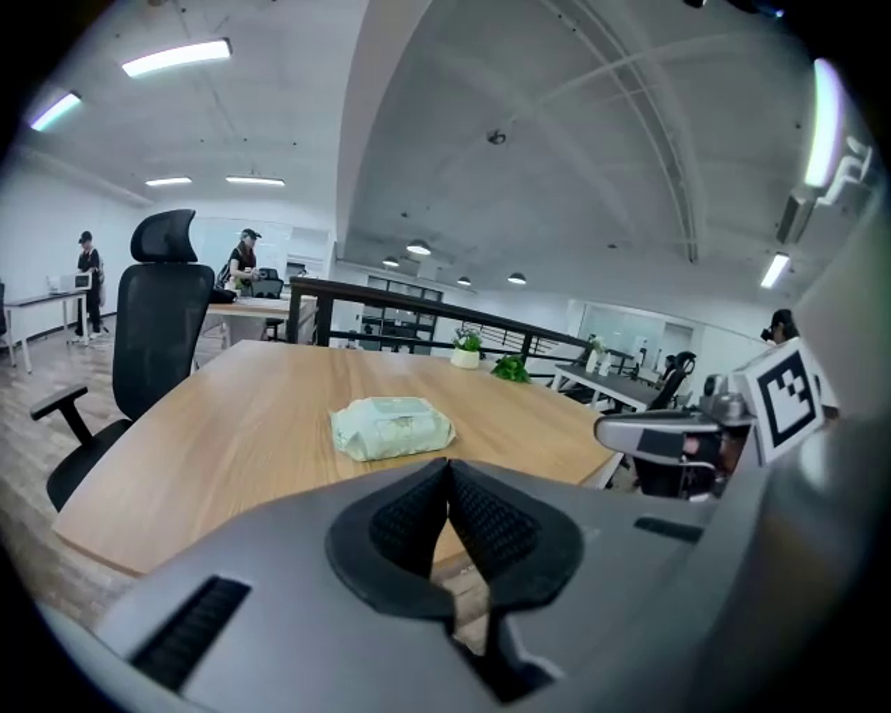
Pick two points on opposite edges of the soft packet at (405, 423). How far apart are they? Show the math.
Actual span ≈ 17.7 cm
Endpoints: (331, 434), (448, 418)
Span in the image = √((448 - 331)² + (434 - 418)²) = 118 px
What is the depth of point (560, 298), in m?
5.80
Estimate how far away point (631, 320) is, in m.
4.46
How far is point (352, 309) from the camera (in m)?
5.95
